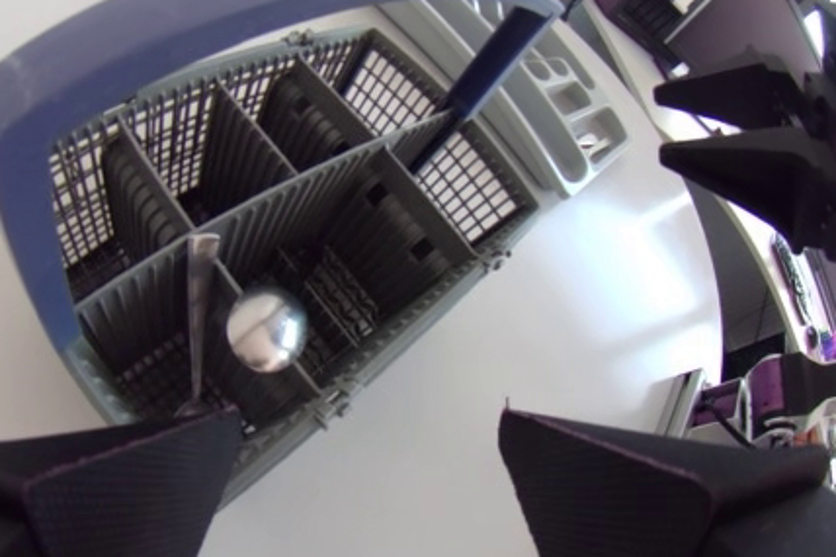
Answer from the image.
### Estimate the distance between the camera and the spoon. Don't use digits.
fourteen centimetres

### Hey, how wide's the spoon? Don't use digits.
three centimetres

